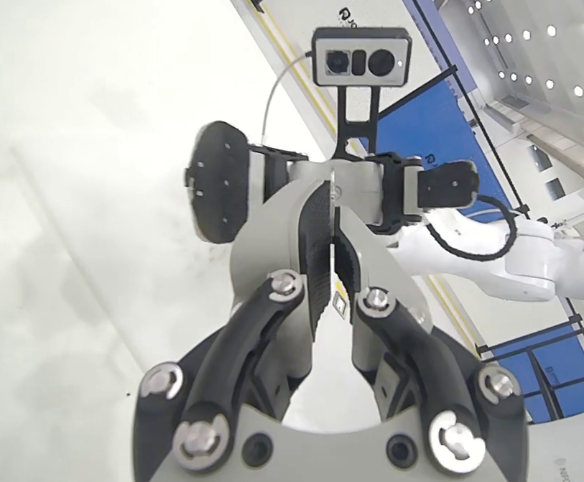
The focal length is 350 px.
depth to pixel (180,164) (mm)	358
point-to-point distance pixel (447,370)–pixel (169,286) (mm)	261
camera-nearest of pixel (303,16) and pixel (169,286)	pixel (169,286)
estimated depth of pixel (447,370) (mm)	71
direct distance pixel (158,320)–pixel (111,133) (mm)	165
